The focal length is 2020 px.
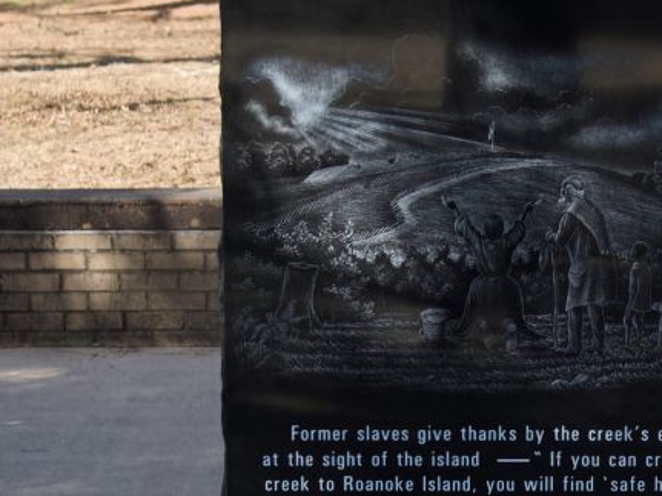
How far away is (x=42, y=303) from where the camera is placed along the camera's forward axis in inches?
350

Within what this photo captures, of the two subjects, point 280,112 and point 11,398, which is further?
point 11,398

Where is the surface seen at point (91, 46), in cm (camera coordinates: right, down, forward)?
(-259, -219, 2222)

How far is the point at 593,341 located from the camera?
14.4 ft

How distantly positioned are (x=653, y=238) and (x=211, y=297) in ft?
15.4

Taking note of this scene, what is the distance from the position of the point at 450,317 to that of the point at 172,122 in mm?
10763

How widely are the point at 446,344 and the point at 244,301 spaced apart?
450 millimetres

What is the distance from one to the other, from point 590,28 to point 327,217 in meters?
0.70

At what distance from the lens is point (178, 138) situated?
14039 mm

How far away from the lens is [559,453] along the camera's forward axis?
442 cm

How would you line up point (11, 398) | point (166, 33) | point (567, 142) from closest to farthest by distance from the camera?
point (567, 142)
point (11, 398)
point (166, 33)

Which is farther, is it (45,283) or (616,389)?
(45,283)

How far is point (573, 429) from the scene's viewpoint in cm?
441

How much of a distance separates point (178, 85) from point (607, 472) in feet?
44.8

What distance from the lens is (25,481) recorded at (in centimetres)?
704

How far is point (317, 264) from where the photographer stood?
14.5 ft

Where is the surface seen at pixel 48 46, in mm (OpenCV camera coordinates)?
(-3057, -2189, 22258)

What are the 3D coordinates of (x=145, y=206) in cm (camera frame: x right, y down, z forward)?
(-78, -18, 867)

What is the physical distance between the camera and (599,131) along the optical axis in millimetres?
4303

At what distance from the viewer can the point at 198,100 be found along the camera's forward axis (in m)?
16.5

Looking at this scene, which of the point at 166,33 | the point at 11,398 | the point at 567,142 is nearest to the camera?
the point at 567,142

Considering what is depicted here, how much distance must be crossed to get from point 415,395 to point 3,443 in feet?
11.1

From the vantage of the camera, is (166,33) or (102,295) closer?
(102,295)
